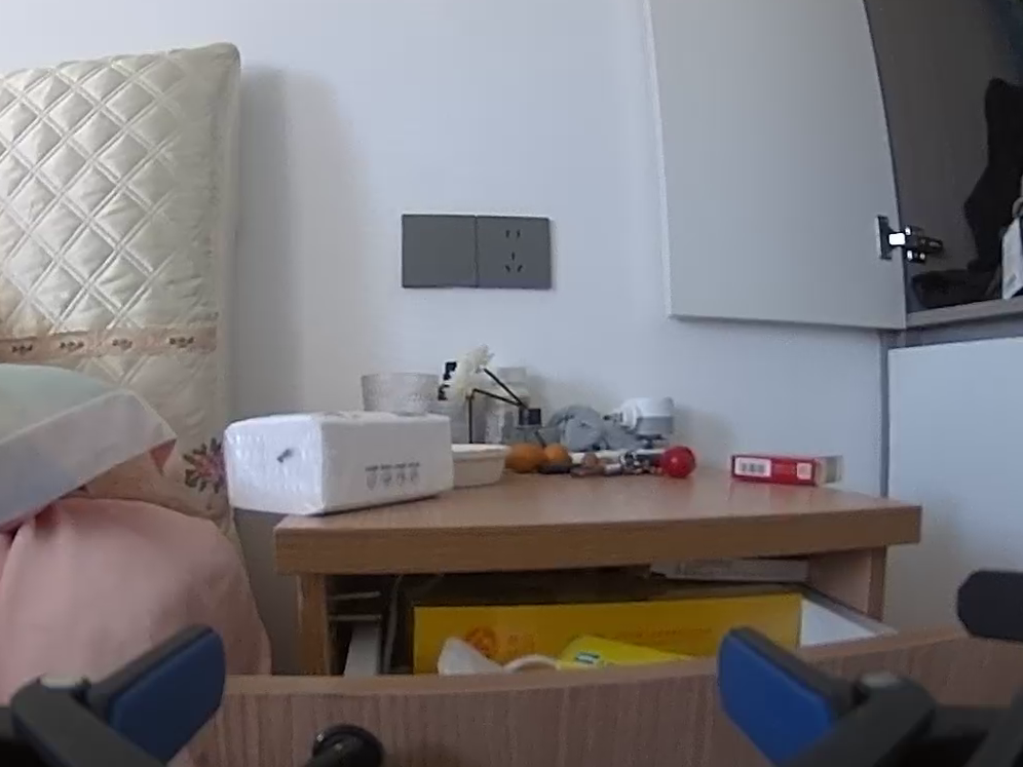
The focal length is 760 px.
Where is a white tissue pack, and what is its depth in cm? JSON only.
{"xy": [338, 462], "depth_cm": 44.9}
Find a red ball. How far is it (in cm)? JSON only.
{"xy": [679, 462], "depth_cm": 66.9}
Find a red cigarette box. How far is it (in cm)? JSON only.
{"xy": [785, 467], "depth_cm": 59.3}
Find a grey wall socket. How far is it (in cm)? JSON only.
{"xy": [489, 254], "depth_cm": 86.5}
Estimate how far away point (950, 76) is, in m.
0.898
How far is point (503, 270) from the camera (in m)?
0.868
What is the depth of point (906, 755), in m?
0.077
